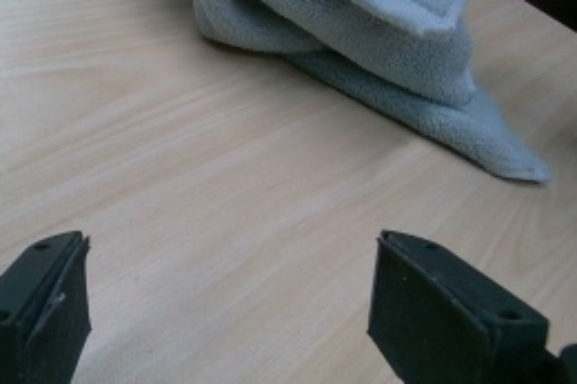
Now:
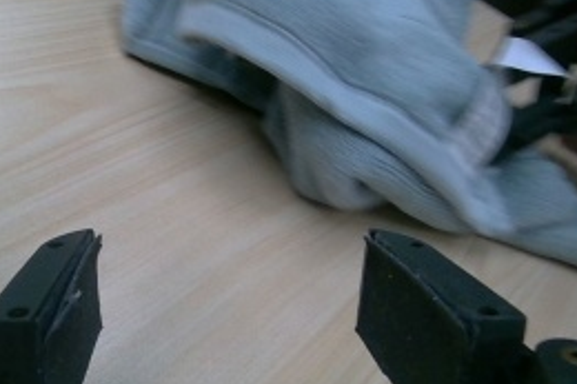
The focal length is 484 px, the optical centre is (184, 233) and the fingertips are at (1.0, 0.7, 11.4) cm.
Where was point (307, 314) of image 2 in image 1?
[345, 295]
